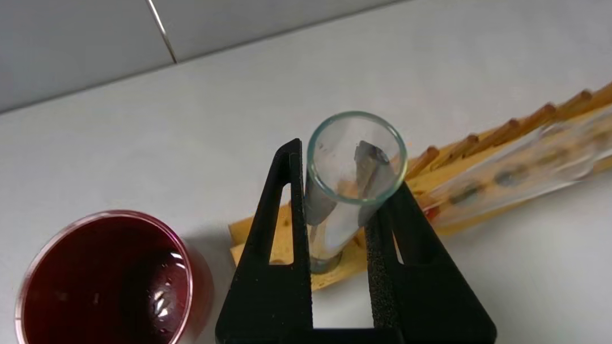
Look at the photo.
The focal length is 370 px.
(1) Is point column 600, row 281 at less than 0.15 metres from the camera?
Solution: no
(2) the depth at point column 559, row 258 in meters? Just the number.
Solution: 0.283
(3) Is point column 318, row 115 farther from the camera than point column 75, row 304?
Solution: yes
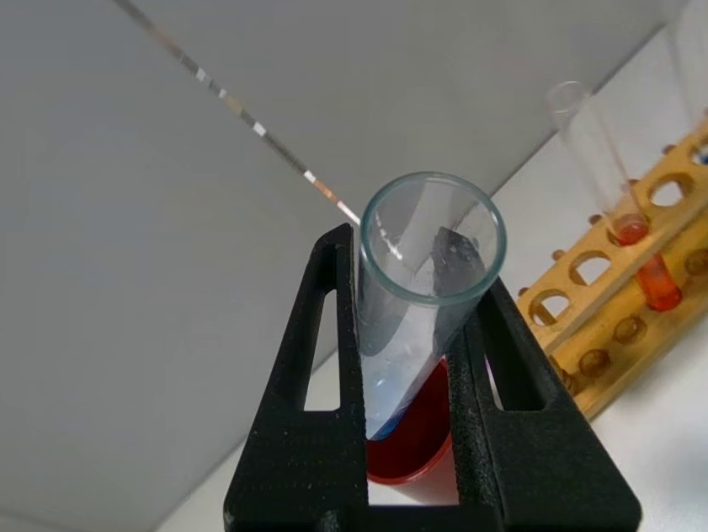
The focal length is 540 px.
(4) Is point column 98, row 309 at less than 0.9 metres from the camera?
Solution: yes
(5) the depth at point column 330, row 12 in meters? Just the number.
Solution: 0.388
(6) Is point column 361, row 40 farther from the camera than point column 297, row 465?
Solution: yes
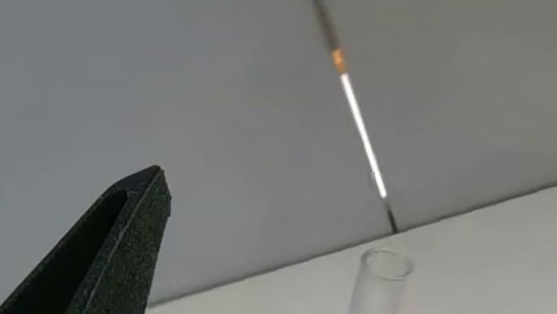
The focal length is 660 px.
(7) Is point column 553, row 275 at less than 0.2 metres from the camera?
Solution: no
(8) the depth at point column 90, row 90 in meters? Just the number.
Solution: 0.365
